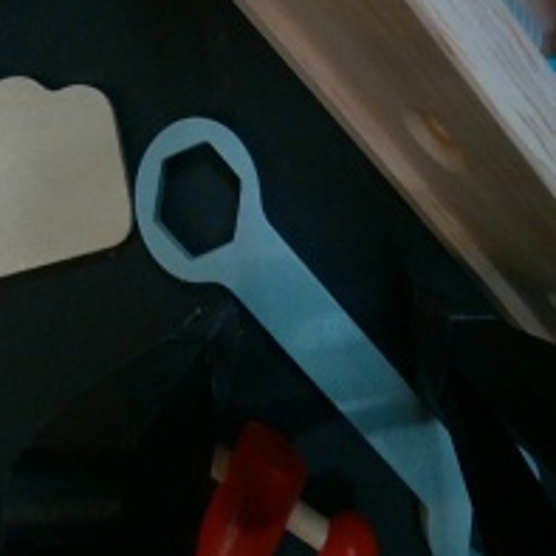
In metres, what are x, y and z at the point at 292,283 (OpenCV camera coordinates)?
(0.005, 0.001, 0.140)

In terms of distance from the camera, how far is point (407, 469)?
0.491 ft

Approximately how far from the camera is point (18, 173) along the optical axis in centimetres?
13.2

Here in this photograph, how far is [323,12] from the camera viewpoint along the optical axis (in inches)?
3.92

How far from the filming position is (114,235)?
0.14m

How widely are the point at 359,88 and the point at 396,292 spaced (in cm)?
5.5

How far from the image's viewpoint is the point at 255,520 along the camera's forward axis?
0.433 ft

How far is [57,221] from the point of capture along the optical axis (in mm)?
134

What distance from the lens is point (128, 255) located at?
140mm

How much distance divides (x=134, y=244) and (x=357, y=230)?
0.07 m

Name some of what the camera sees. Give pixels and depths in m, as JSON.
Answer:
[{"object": "light-blue wrench", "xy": [309, 328], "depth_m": 0.142}]

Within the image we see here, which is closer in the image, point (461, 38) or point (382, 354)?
point (461, 38)

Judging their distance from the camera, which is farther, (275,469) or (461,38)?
(275,469)

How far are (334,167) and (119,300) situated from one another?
0.244 ft

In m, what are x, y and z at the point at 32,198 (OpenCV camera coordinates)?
(-0.072, -0.017, 0.133)

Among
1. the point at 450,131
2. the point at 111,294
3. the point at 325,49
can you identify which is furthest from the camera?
the point at 111,294

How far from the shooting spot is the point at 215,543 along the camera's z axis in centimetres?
13.1

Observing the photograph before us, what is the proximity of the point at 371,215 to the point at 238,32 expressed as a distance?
6.0 cm
